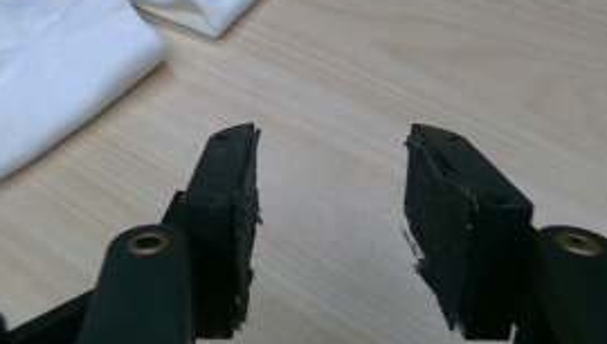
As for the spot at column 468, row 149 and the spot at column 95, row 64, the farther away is the spot at column 95, row 64.
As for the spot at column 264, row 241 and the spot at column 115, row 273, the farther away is the spot at column 264, row 241.
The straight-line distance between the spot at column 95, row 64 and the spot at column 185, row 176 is 6 cm.
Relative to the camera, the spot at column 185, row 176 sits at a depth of 17 cm.
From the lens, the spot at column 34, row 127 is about 18 cm away.
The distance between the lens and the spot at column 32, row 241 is 16 cm.
